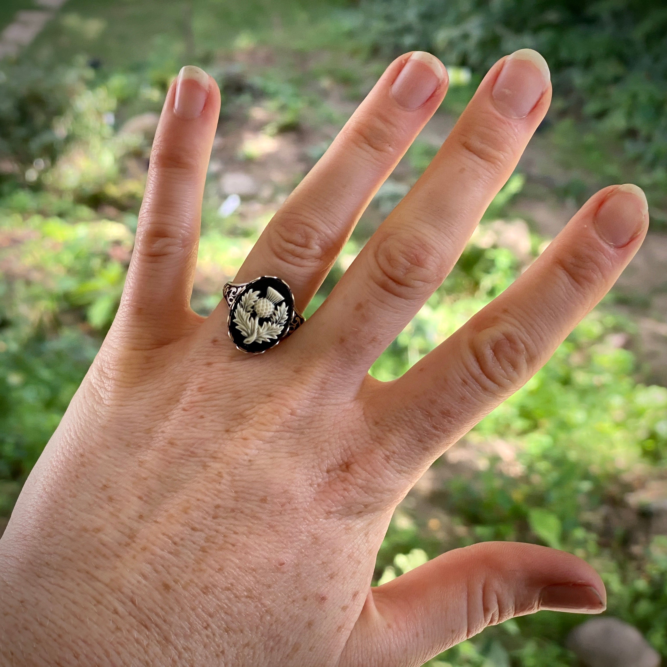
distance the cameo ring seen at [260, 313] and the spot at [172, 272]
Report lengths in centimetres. 3.0 cm.
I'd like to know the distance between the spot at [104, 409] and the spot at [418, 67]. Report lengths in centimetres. 10.3 cm.
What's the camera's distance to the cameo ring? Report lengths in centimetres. 19.4 cm.
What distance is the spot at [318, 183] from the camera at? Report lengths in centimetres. 20.8 cm.
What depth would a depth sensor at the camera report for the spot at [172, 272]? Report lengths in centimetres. 21.2 cm.
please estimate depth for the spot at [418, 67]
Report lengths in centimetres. 20.0 cm.
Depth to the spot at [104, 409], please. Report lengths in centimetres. 20.4 cm.
